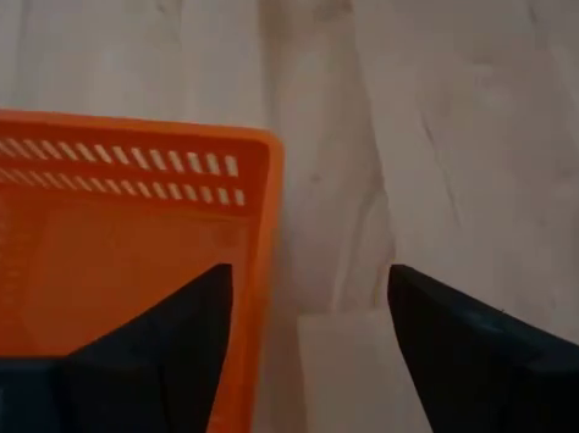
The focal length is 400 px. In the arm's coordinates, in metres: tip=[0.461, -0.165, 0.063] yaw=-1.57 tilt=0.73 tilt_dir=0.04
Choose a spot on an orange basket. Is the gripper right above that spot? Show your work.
Orange basket: pixel (64, 214)
Where the gripper would land: (310, 317)
Gap right in the image ≈ -0.114 m
Gap up in the image ≈ 0.048 m
Image right, in the arm's axes = (cos(yaw), sin(yaw)) = (cos(-1.57), sin(-1.57)) = (0.001, -1.000)
Image up, in the arm's axes = (-sin(yaw), cos(yaw)) = (1.000, 0.001)
Move = gap right × image right + gap up × image up = -0.114 × (0.001, -1.000) + 0.048 × (1.000, 0.001) = (0.048, 0.114) m
Target = tip + move = (0.461, -0.165) + (0.048, 0.114) = (0.509, -0.051) m
Distance to move = √(0.048² + 0.114²) = 0.124 m
Lined up (within 0.02 m)? 0.124 ≥ 0.02, so no
